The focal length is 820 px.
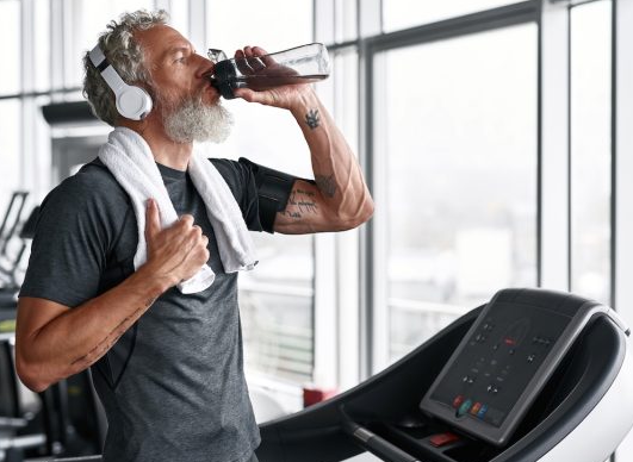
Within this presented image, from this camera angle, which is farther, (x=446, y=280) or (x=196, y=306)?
(x=446, y=280)

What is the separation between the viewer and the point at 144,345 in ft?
4.25

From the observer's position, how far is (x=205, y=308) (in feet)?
4.44

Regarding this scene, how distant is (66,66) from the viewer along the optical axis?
5.53 m

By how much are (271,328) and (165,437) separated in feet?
15.3

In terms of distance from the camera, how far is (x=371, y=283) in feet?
12.6

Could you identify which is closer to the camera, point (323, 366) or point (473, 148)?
point (323, 366)

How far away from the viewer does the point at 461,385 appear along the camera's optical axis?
1.66 meters

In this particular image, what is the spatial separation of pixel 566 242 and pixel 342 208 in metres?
1.50

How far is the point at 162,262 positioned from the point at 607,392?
0.75 meters

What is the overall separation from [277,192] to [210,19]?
11.0 feet

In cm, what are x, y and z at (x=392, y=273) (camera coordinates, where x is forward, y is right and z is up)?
(390, 36, -20)

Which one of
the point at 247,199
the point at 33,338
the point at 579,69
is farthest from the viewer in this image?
the point at 579,69

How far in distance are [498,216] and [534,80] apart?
686 centimetres

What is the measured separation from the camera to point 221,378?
1.36m

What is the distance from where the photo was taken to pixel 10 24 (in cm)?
607

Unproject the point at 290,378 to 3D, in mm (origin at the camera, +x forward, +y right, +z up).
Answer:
(5311, -169, -946)

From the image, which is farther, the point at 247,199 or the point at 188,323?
the point at 247,199

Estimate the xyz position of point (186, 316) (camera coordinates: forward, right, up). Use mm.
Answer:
(1320, -209, -137)

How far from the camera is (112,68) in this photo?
143 centimetres

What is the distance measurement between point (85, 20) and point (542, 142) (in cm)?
385

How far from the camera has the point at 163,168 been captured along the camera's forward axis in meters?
1.43

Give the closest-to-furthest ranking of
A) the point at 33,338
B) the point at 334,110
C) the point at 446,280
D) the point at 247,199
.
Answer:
1. the point at 33,338
2. the point at 247,199
3. the point at 334,110
4. the point at 446,280
